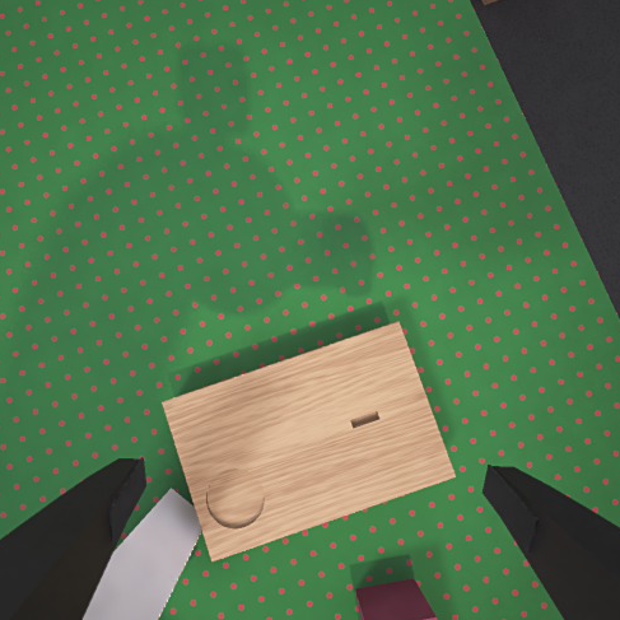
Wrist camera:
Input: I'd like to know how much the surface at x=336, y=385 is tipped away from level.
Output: ~0 degrees
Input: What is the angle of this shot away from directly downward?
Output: ~9 degrees
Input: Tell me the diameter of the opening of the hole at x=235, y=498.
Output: ~3.4cm
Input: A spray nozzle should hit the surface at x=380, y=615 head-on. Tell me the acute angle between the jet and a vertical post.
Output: ~90 degrees
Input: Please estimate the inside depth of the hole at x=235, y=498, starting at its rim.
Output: ~0.3cm
